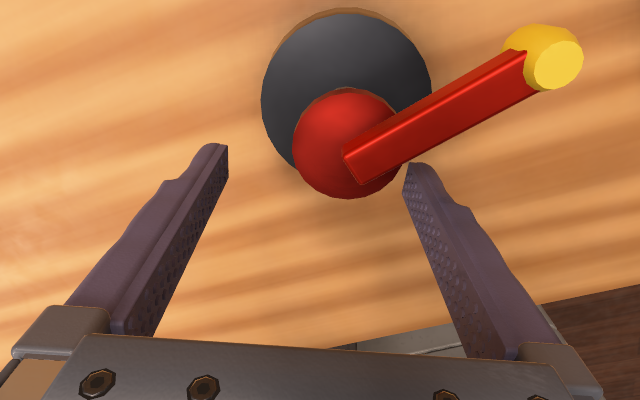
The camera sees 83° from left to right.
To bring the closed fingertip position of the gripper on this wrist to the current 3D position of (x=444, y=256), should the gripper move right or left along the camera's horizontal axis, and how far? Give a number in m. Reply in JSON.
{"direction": "right", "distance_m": 0.041}

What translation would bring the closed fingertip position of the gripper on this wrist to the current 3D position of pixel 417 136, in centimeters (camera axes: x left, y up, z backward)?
(-3.5, 0.8, 4.1)

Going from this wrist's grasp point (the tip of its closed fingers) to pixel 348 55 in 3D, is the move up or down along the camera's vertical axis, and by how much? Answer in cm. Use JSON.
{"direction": "up", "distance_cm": 6.1}

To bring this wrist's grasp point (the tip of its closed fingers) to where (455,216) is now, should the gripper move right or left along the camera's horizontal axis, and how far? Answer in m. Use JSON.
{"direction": "right", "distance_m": 0.047}

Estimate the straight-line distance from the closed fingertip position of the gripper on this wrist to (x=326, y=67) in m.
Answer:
0.06

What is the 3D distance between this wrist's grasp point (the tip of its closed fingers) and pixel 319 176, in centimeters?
1.3

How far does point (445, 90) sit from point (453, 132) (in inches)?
0.57

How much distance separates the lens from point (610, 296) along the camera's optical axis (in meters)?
1.28

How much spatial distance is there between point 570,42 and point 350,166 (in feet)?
0.25

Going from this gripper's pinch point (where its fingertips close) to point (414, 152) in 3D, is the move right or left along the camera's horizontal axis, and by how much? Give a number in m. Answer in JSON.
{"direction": "right", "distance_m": 0.035}

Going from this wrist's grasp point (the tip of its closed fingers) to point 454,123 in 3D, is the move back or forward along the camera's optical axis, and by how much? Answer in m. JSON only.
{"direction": "back", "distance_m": 0.044}

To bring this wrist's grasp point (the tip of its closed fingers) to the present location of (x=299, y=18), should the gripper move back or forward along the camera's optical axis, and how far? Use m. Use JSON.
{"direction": "forward", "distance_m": 0.041}

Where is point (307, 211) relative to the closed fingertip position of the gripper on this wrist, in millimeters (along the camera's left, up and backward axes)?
(8, -23, -106)

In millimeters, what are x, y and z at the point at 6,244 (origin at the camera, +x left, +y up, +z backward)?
(259, -37, -301)

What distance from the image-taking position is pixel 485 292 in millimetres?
94

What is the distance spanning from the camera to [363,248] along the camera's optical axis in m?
0.29

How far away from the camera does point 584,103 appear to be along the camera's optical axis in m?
0.23

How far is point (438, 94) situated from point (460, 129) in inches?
0.56

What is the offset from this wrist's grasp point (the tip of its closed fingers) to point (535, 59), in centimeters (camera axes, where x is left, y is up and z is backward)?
(-6.6, 2.8, 5.8)

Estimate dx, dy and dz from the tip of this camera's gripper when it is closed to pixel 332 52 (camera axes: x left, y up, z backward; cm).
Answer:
(-0.7, 6.2, -2.1)
